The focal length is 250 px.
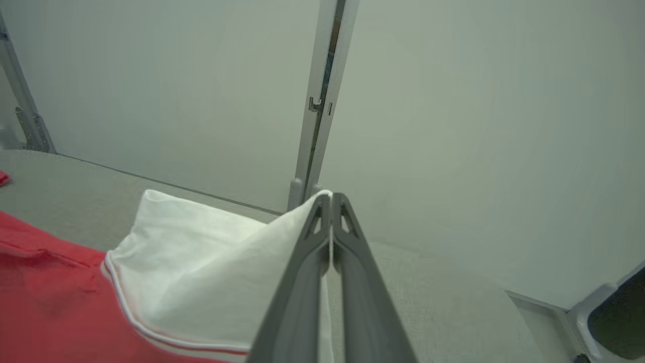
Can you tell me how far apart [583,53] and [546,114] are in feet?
0.481

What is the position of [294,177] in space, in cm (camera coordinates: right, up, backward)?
(-9.0, 1.1, -83.0)

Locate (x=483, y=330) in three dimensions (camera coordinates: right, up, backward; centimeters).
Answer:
(23.7, -21.9, -35.3)

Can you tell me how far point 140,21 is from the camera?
0.637 meters

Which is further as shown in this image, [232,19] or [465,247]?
[465,247]

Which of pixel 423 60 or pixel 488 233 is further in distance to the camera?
pixel 488 233

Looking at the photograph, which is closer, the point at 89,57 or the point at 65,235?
the point at 65,235

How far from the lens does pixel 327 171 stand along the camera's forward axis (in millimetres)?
798

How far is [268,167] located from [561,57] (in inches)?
31.95

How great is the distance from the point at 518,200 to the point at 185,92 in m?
1.032

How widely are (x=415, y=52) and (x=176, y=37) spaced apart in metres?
0.620

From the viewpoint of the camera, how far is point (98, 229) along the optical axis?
0.346 m

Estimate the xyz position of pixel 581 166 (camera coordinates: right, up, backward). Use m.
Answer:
(0.696, 0.039, -0.635)

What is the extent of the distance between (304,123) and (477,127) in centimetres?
46.8

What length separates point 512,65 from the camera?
0.563 metres

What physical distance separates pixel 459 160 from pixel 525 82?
23.6cm

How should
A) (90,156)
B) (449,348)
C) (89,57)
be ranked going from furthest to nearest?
(90,156) > (89,57) > (449,348)

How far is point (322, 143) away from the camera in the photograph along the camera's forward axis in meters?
0.749

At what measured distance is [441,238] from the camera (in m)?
0.839

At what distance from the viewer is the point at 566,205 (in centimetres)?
69.4

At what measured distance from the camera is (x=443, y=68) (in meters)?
0.595

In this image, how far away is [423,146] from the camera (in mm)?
699

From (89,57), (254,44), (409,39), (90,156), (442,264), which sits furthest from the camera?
(90,156)
